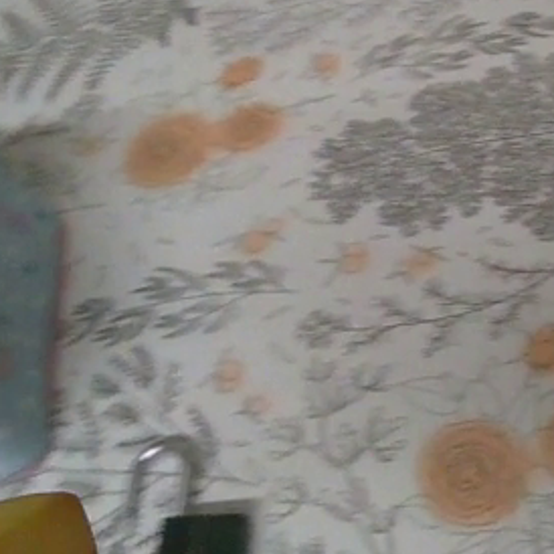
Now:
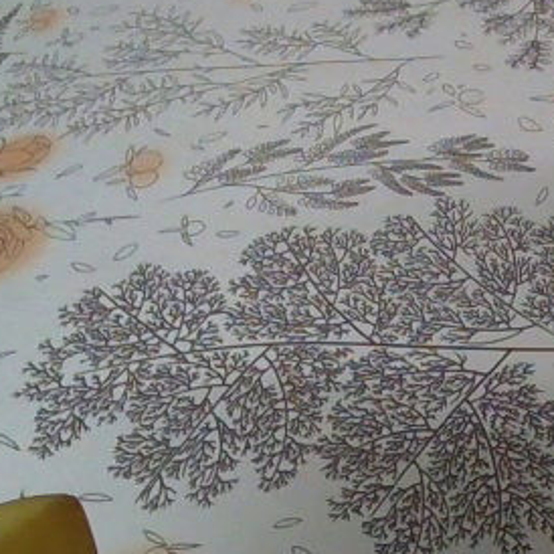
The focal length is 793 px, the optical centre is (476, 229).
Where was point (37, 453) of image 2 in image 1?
[337, 223]
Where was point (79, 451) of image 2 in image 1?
[360, 218]
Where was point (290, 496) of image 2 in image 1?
[480, 217]
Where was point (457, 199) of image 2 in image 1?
[526, 52]
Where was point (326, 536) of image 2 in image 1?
[505, 231]
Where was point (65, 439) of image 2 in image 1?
[349, 214]
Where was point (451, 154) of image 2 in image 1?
[515, 26]
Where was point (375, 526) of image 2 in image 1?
[528, 222]
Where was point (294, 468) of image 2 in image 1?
[478, 205]
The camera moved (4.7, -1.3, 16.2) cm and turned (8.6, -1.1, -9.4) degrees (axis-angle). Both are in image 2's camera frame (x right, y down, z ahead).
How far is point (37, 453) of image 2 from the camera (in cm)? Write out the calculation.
In image 1: (337, 223)
Lens distortion: too large to triangulate
Depth ≈ 18.8 cm
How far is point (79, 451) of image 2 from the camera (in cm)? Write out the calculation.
In image 1: (360, 218)
Lens distortion: small
Corrected for the turn = (360, 218) rotated by (-8.6, 1.1, 9.4) degrees = (368, 319)
Parallax in x = 368 − 79 = 289 px
Pixels from centre = 368 − 476 = -108 px
Depth = (focal length × move right − pixels from centre × move ahead) / parallax = (793 × 4.7 − (-108) × 16.2) / 289 = (3727.1 − (-1749.6)) / 289 = 5476.7 / 289 = 19.0 cm
